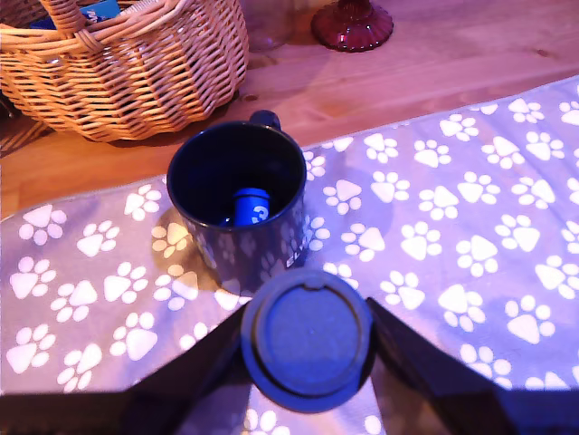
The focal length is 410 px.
How wide is the round blue coffee capsule where the fingers would close on it? Round it. Use a full sentence.
The estimated width of the round blue coffee capsule is 0.03 m.

Find the depth of the wicker basket. Round it. Use a full sentence.
The z-distance from the camera to the wicker basket is 0.30 m.

How far are the coffee cup seen at (237, 249) and the wicker basket seen at (126, 63) from each other? Round it. Use a full sentence.
The coffee cup and the wicker basket are 0.17 m apart.

Could you estimate how far the coffee cup is from the camera? Round it. Use a full sentence.
The coffee cup lies at roughly 0.24 m from the camera.

